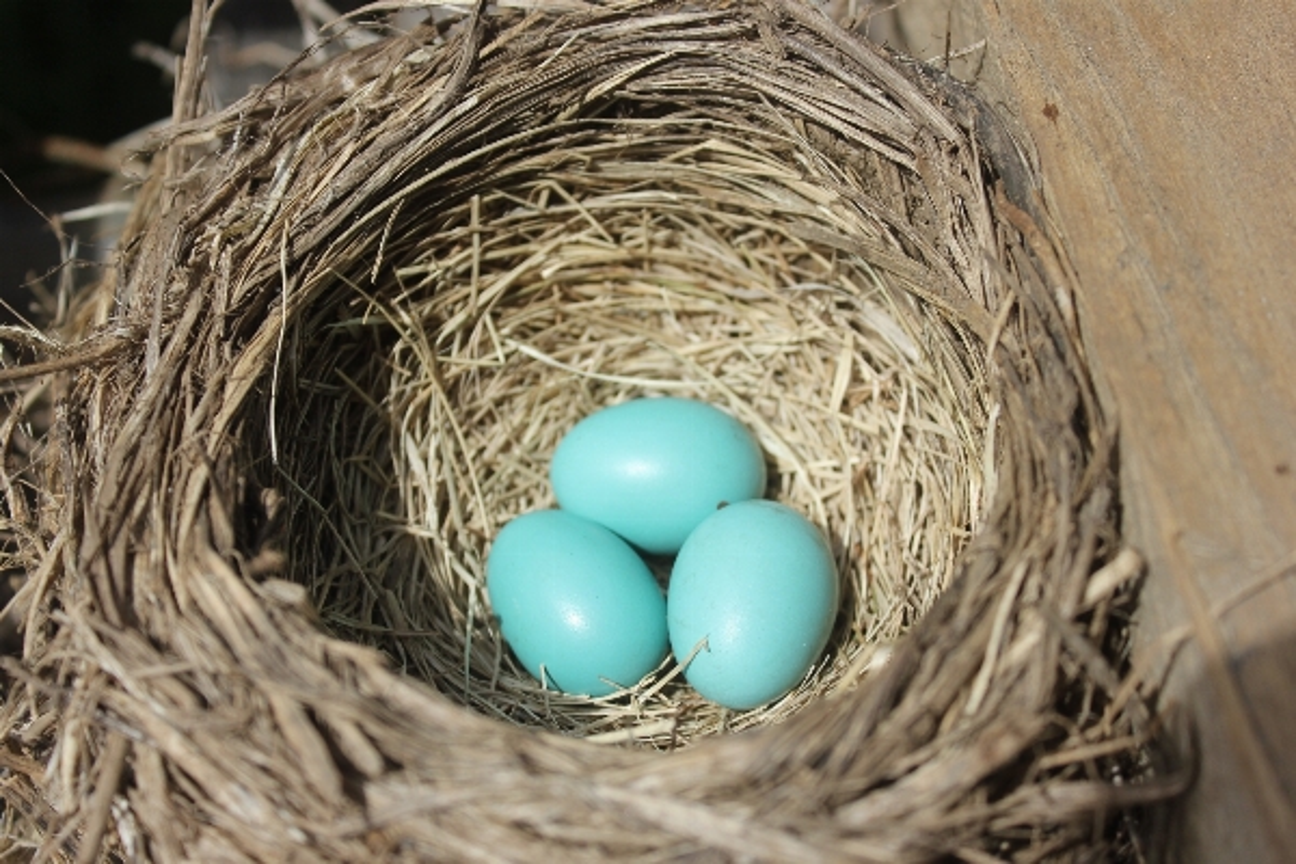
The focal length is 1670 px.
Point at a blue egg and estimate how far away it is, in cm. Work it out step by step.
Pixel: (655, 469)
Opposite edges: (551, 478), (763, 461)
Apparent size = √((763 − 551)² + (478 − 461)²) = 213 px
Real size ≈ 2.8 cm
Depth = focal length × real size / apparent size = 1670 × 2.8 / 213 = 22.0 cm
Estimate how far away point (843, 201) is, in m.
0.212
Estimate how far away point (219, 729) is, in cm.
17.0
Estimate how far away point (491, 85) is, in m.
0.210
